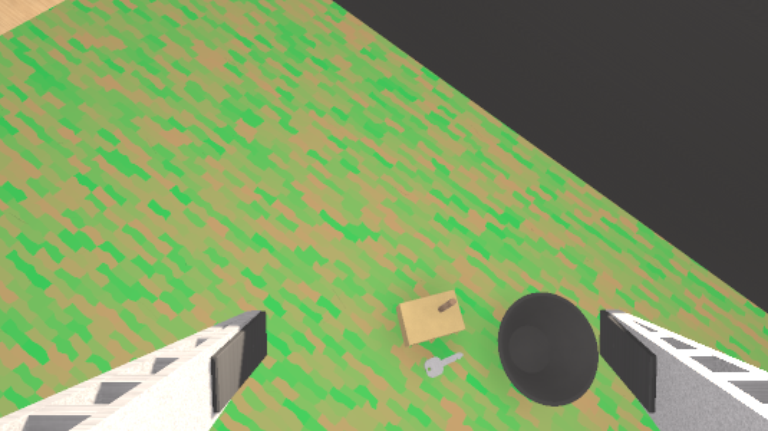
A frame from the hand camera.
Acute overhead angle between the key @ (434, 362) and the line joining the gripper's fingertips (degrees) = 22
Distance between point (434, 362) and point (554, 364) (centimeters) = 13.8
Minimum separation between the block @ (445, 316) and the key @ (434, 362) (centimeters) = 1.8
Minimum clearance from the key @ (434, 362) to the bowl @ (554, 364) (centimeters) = 4.5
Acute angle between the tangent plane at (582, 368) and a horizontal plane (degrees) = 64
